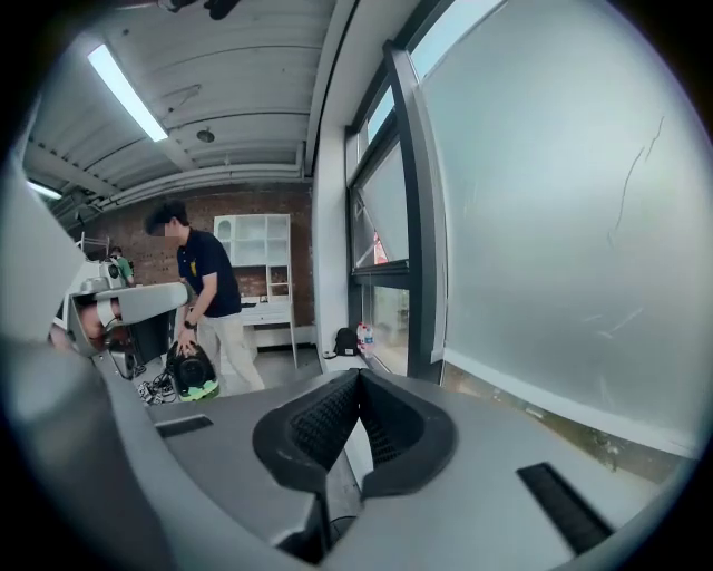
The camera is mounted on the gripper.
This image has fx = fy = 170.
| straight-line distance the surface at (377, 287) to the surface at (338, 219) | 28.2 in |
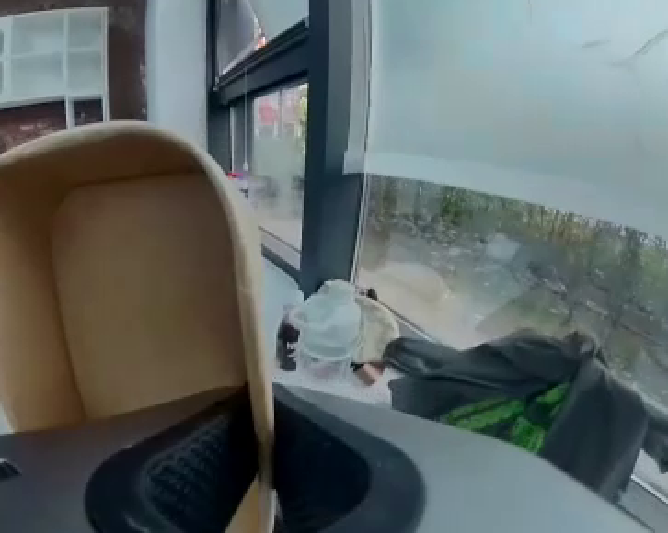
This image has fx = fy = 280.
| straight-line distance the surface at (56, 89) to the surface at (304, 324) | 96.8 in |
